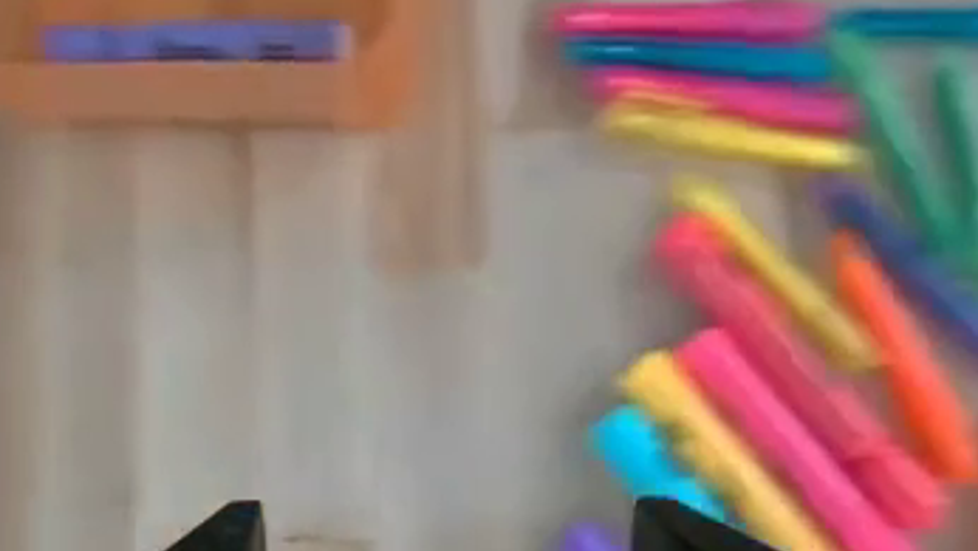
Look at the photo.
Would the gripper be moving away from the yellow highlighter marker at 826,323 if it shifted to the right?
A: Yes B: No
B
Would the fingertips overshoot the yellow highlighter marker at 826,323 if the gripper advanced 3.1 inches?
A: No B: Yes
A
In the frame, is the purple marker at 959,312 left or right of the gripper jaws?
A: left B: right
B
